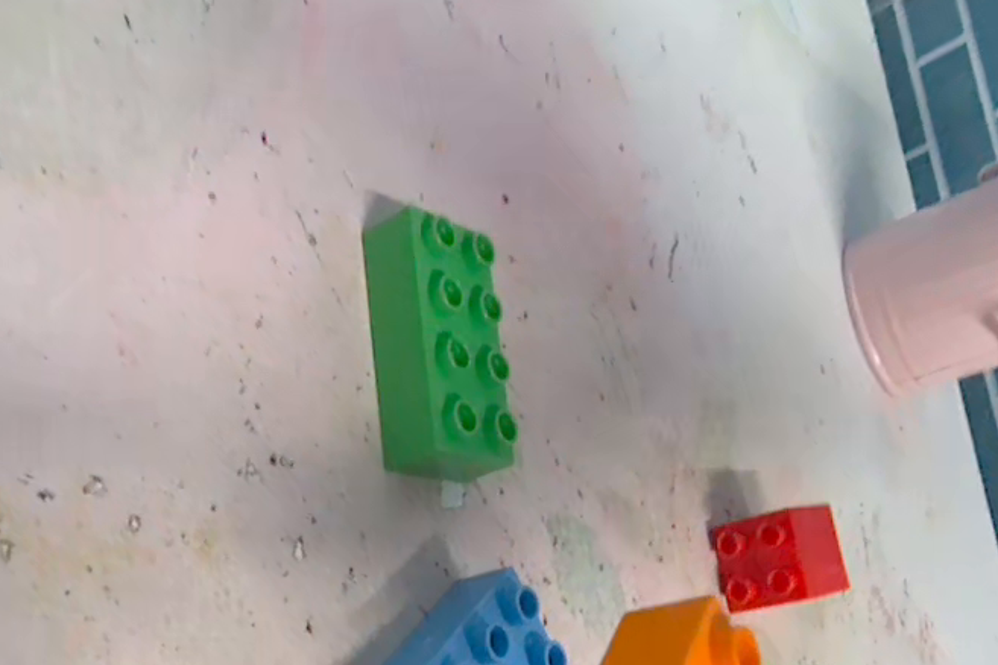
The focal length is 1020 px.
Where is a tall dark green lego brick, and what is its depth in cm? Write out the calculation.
Position in the image: (433, 267)
Edges: (374, 350), (498, 338)
Span in pixels = √((498 − 374)² + (350 − 338)²) = 125 px
Real span ≈ 3.4 cm
Depth = focal length × real span / span in pixels = 1020 × 3.4 / 125 = 27.7 cm
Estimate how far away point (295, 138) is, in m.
0.270
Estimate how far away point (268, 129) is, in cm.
26.4
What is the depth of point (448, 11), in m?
0.338
